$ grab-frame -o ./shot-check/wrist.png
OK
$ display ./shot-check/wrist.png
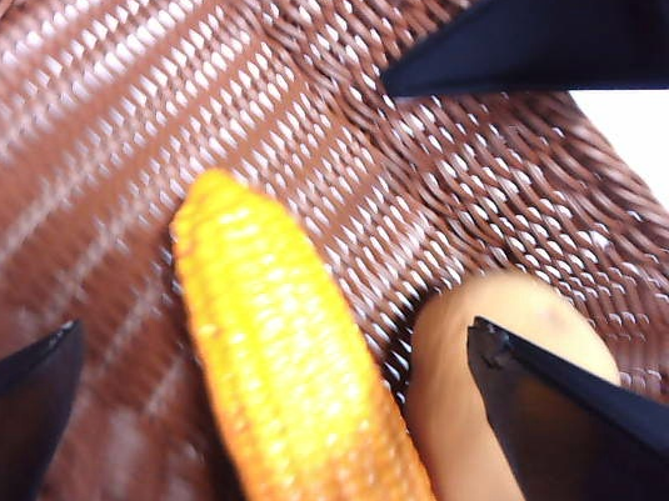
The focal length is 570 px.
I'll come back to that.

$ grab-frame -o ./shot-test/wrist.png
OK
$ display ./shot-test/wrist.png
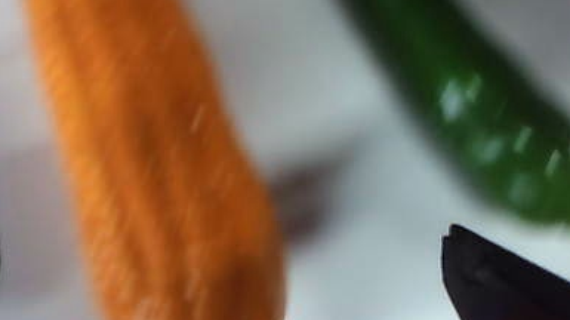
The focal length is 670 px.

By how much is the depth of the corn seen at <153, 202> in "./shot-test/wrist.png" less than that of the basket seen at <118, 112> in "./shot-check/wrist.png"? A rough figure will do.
45 mm
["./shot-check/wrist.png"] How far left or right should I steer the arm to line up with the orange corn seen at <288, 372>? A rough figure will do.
Right 3 mm
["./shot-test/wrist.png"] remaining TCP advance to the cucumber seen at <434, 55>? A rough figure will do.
Roughly 63 mm
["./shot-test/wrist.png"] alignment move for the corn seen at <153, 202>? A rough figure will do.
Left 16 mm and up 0 mm
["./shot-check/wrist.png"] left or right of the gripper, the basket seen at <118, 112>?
Left
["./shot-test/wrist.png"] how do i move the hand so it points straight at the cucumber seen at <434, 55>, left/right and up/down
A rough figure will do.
Right 58 mm and up 23 mm
